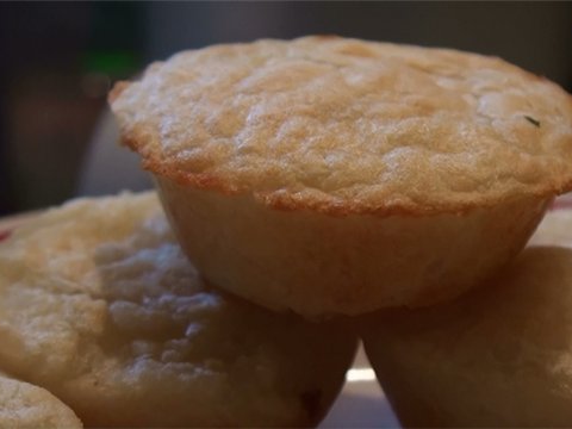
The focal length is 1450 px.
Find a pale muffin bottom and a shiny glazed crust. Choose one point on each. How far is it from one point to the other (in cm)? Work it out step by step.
Pale muffin bottom: at (342, 252), depth ≈ 23.4 cm
Shiny glazed crust: at (356, 126), depth ≈ 23.8 cm
Offset in the image plane ≈ 2.1 cm
Depth offset = 23.8 − 23.4 = 0.4 cm
Distance = √(offset in the image plane² + depth offset²) = √(2.1² + 0.4²) = 2.1 cm
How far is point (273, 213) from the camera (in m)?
0.232
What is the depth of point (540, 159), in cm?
23.7
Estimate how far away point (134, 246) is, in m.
0.272
